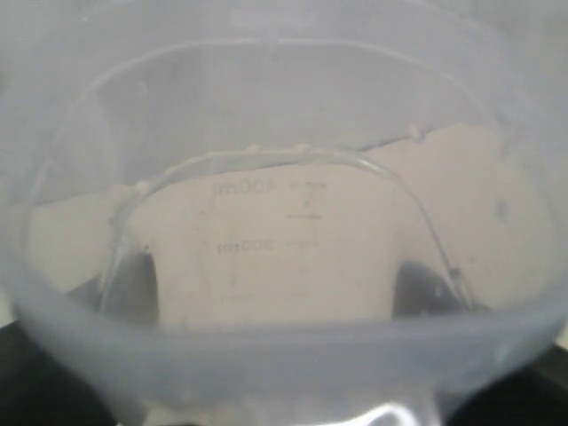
The estimated depth of the point at x=527, y=34 from the camera is 467 mm.
The z-distance from the camera to the point at x=521, y=15 is 452 mm.
Going straight from the point at x=527, y=34 to the point at x=521, y=15 covers 25 mm.
